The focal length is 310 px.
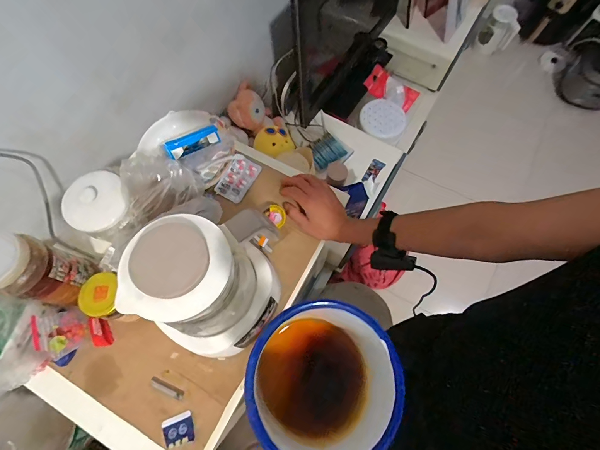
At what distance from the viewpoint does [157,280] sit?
11.56 inches

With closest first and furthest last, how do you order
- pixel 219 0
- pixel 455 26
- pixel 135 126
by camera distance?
pixel 135 126, pixel 219 0, pixel 455 26

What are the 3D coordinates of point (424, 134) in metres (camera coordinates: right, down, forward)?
(0.621, -0.451, 1.533)

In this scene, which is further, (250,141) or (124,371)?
(250,141)

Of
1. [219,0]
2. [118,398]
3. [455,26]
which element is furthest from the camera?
[455,26]

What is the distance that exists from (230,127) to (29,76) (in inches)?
22.90

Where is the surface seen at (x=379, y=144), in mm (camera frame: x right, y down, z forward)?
(315, -320, 1223)

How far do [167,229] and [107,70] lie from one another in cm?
54.0

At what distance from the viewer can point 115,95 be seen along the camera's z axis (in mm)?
675

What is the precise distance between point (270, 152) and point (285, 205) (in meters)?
0.54

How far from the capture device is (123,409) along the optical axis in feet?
1.47

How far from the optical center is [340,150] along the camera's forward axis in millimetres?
1105

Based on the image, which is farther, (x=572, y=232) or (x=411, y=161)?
(x=411, y=161)

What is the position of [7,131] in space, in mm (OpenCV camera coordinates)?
(-501, -160, 525)

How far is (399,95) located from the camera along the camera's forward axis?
128.0cm

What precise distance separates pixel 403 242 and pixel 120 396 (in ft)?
1.55

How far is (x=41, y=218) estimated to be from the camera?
578mm

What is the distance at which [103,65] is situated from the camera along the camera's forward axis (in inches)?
24.95

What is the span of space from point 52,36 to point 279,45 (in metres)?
0.68

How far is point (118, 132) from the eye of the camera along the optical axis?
0.70 m

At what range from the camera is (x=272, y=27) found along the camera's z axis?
1.00 m

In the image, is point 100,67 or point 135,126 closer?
point 100,67

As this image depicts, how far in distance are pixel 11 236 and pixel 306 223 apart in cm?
39.7
